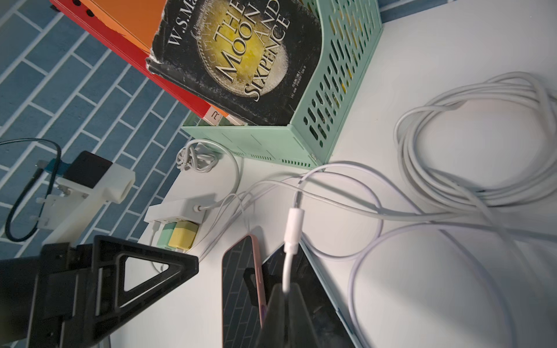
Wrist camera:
- How far away from the viewer does the pink-cased phone @ (x=239, y=271) sit?
- It's about 260mm away.
- For this image, is the camera closer to the plug @ (x=294, y=222) or not, when compared with point (x=169, y=107)? Answer yes or no.
- yes
- Please tell me whether point (x=161, y=157) or point (x=95, y=181) is farther from the camera.
- Point (x=161, y=157) is further.
- Find the depth of point (x=341, y=143).
- 273mm from the camera.
